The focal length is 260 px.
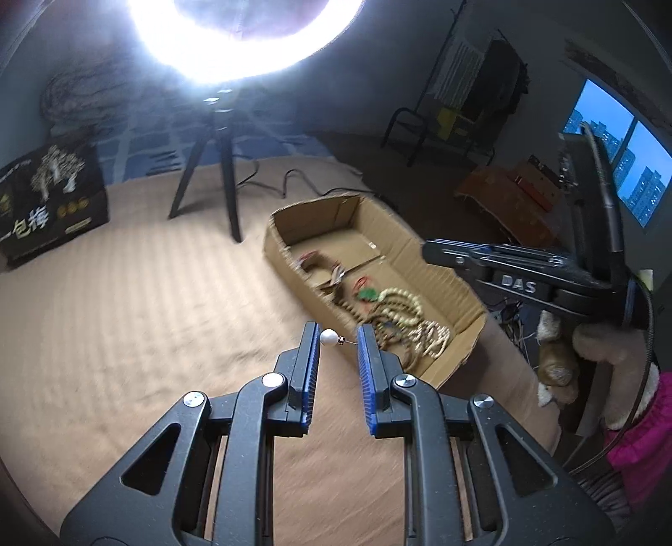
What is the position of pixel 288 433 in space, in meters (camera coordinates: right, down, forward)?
(-0.015, 0.051, 0.066)

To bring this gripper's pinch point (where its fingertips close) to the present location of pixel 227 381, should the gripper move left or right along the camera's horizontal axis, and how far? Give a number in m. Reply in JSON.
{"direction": "left", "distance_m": 0.103}

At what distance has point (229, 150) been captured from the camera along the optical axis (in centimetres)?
28.6

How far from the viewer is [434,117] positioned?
173.9 cm

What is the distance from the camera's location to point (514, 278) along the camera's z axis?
4.40 inches

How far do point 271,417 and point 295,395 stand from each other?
0.037 feet

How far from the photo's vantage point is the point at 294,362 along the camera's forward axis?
3.63 inches

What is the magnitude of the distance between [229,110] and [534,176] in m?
1.913

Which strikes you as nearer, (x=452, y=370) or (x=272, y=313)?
(x=452, y=370)

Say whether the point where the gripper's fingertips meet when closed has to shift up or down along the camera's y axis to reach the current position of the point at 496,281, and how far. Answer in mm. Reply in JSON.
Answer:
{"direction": "up", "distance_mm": 26}

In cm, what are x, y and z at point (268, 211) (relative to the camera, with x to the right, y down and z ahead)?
(-11.0, -8.6, 40.0)

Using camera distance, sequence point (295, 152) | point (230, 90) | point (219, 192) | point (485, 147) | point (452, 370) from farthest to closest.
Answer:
point (485, 147)
point (295, 152)
point (219, 192)
point (230, 90)
point (452, 370)

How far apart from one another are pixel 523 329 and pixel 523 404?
2.599 feet

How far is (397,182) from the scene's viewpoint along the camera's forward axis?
1463 mm

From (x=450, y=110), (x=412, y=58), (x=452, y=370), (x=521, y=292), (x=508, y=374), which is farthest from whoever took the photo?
(x=450, y=110)

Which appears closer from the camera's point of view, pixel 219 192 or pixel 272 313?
pixel 272 313

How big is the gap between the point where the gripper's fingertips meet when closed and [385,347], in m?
0.170

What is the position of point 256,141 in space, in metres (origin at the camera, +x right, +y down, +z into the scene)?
(-0.210, -0.327, 0.605)

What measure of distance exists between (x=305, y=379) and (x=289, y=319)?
0.203 metres

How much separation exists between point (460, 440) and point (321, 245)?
0.322 meters

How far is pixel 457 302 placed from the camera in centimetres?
32.1

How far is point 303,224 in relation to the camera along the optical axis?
348 millimetres

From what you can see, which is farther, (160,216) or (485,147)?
(485,147)

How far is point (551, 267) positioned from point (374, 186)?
1.310m

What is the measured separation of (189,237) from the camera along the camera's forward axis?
1.034 ft

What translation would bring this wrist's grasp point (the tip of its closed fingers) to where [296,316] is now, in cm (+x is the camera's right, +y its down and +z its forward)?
(-4.4, 2.2, 15.4)

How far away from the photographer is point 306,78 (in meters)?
1.340
